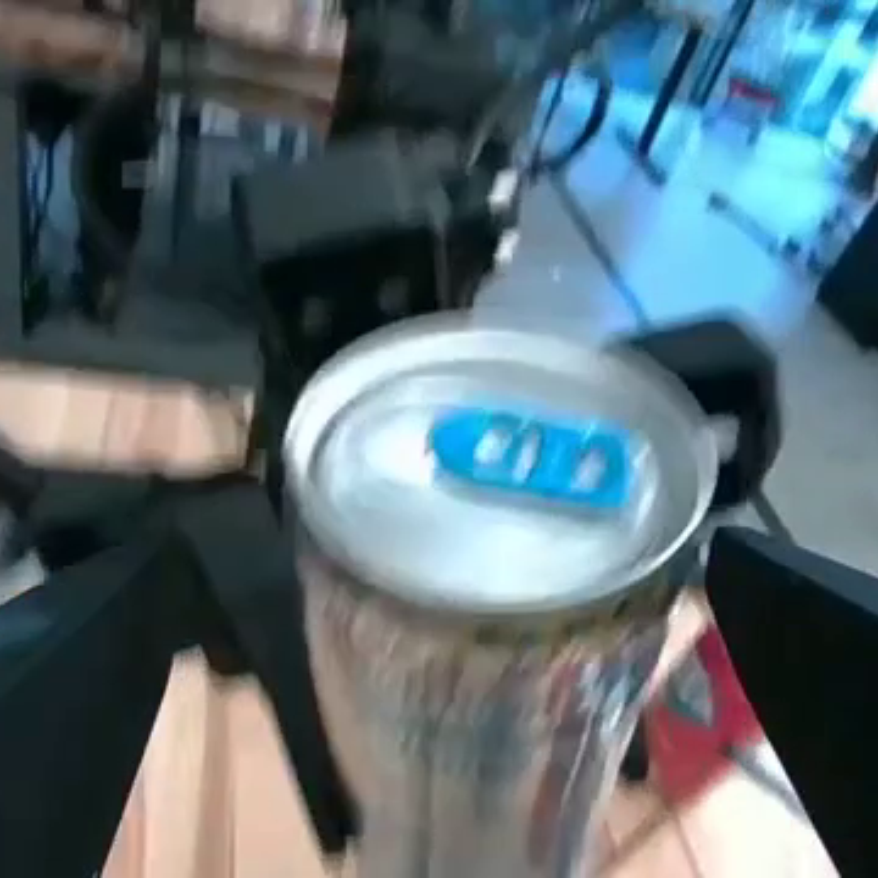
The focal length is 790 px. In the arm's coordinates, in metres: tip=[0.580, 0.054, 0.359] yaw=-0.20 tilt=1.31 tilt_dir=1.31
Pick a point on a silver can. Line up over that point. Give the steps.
Silver can: at (501, 452)
Spot straight below the gripper: (466, 567)
Offset right in the image ≈ -0.002 m
Offset up in the image ≈ -0.004 m
Image right, in the arm's axes = (cos(yaw), sin(yaw)) = (cos(-0.20), sin(-0.20)) = (0.980, -0.199)
Image up, in the arm's axes = (-sin(yaw), cos(yaw)) = (0.199, 0.980)
Move = offset right * image right + offset up * image up = -0.002 * (0.980, -0.199) + (-0.004) * (0.199, 0.980) = (-0.003, -0.004) m
Goal = tip + move = (0.580, 0.054) + (-0.003, -0.004) = (0.577, 0.050) m
Distance to move = sqrt((-0.003)^2 + (-0.004)^2) = 0.005 m
Lined up to begin with (within 0.02 m)? 0.005 < 0.02, so yes
